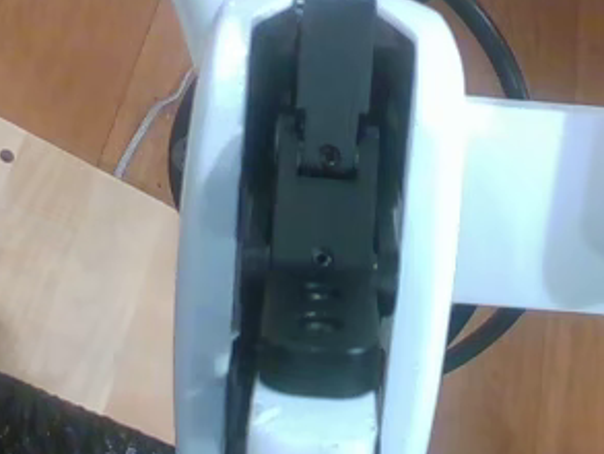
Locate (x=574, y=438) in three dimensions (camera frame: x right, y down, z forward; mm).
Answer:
(486, 377, 2211)

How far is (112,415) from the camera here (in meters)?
0.683

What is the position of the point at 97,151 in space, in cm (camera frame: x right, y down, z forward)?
(-30.8, -11.3, 192.9)

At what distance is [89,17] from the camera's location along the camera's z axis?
2040 millimetres

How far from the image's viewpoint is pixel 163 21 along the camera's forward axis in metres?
2.125

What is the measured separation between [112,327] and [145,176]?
4.195ft

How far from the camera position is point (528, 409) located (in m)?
2.174

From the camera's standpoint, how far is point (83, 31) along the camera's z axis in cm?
201.8

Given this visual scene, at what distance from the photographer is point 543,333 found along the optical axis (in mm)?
2287

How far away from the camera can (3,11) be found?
6.387ft

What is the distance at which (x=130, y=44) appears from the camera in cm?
206.2

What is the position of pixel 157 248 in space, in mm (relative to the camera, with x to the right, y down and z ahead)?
(-85, 13, 749)

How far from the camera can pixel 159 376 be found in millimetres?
712
